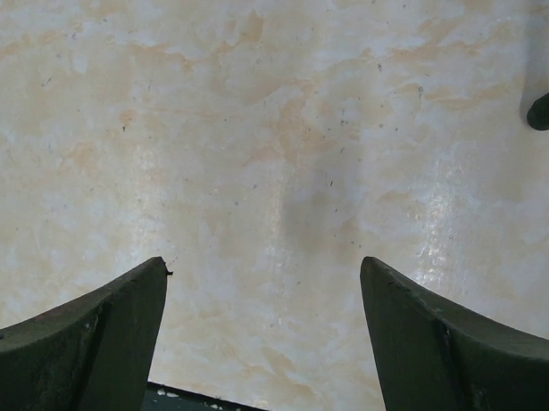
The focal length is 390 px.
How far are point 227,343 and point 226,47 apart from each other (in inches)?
8.51

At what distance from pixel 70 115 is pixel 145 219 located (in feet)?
0.328

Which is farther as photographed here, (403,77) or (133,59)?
(133,59)

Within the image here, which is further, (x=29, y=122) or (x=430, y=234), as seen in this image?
(x=29, y=122)

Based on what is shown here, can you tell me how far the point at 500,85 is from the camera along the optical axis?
9.31 inches

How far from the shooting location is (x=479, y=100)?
0.240 m

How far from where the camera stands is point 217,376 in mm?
299

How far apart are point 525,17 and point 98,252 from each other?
33.5 centimetres

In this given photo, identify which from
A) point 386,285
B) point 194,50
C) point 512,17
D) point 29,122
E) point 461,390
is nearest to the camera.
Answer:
point 461,390

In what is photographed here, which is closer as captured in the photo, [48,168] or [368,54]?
[368,54]

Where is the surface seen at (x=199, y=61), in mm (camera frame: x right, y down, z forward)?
(-53, -101, 271)

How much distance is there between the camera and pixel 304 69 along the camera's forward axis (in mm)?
258

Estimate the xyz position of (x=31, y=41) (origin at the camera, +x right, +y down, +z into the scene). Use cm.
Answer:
(-18.7, -12.6, 29.4)

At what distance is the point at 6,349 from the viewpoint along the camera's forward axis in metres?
0.061

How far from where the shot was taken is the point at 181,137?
0.920ft

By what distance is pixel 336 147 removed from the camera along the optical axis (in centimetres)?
26.0

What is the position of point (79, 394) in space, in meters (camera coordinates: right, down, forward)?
(-0.040, 0.039, 0.079)

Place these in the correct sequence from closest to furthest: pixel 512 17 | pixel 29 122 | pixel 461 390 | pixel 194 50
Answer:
pixel 461 390 < pixel 512 17 < pixel 194 50 < pixel 29 122

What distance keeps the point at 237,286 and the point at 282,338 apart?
0.050 m

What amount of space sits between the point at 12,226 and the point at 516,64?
0.389 m

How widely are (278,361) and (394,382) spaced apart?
193mm

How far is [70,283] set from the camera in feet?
1.030

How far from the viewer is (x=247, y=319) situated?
0.288 metres
